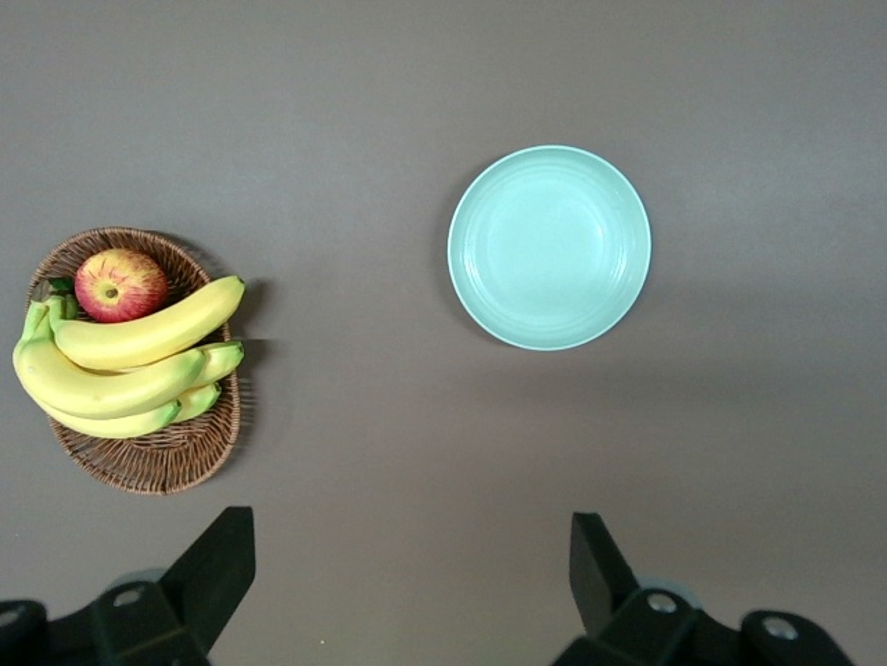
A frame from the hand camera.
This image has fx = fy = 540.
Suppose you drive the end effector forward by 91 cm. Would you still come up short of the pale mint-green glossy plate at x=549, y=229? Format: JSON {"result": false}
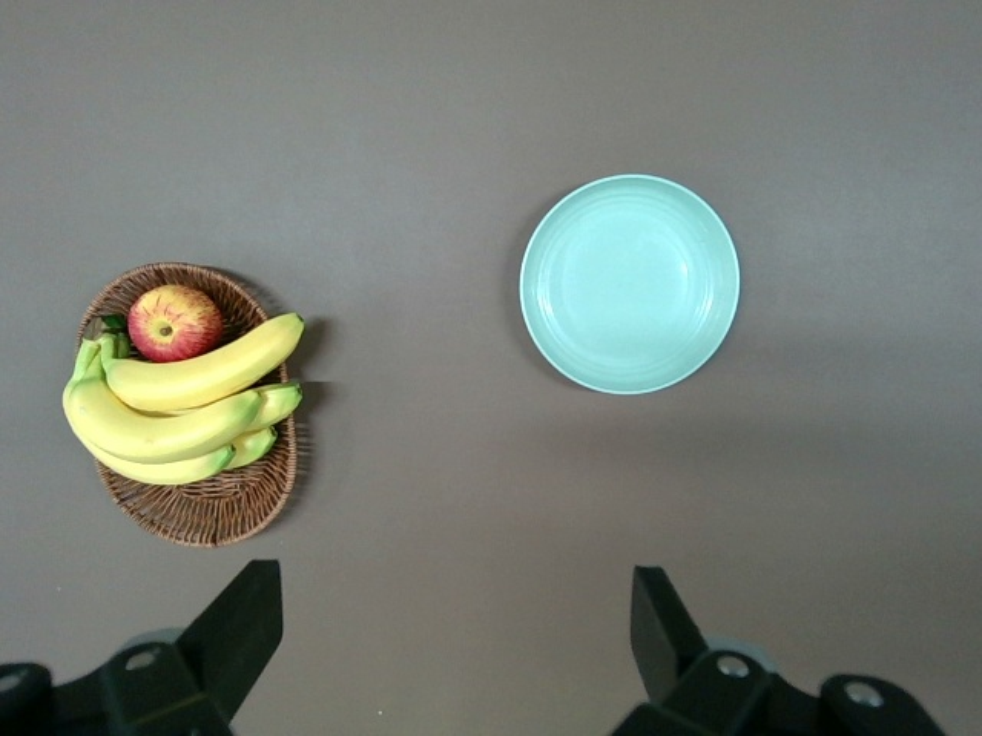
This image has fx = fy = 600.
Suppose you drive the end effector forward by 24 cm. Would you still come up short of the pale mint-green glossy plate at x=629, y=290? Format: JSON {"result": true}
